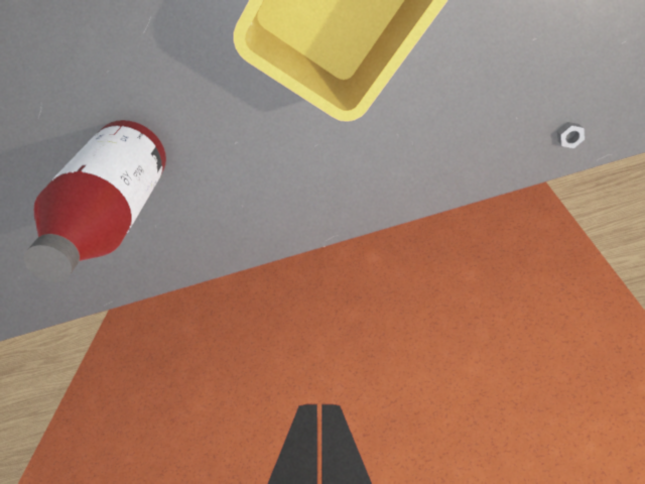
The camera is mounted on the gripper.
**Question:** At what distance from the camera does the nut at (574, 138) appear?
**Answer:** 0.459 m

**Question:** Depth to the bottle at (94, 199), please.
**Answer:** 0.358 m

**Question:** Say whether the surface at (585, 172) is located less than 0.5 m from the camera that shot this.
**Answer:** Nope

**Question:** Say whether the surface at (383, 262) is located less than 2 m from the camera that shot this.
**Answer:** Yep

